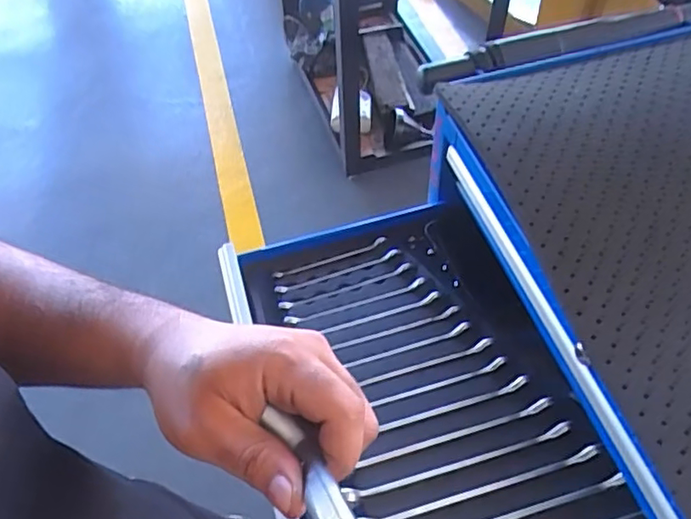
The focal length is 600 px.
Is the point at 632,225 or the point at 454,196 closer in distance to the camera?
the point at 632,225

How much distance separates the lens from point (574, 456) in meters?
0.59

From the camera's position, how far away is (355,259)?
2.453ft

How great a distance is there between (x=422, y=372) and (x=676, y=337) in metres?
0.25

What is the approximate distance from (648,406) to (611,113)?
33.0cm

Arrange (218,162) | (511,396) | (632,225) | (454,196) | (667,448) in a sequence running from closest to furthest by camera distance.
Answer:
1. (667,448)
2. (632,225)
3. (511,396)
4. (454,196)
5. (218,162)

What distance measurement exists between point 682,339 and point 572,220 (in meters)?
0.14

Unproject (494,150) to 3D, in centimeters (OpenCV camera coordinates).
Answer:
(14.8, -10.9, 59.8)

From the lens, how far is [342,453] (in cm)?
25.7

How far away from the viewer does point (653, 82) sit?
0.70 m

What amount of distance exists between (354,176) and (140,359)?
1677 mm

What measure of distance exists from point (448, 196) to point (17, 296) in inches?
22.43

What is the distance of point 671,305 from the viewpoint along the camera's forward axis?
51.7 centimetres

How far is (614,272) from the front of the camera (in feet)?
1.74

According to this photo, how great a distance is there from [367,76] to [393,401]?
1889 mm

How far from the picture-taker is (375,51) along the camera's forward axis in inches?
89.30

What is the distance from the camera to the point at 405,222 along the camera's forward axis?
0.78 meters

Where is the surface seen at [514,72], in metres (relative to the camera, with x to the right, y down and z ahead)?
(0.202, -0.223, 0.718)

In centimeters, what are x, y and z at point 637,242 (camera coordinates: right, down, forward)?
(26.5, -1.5, 54.6)

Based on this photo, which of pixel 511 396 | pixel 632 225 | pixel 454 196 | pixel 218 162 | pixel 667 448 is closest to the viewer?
pixel 667 448

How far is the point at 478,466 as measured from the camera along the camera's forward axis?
600 mm

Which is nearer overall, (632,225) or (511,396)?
(632,225)

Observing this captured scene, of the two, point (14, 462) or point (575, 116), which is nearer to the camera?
point (14, 462)
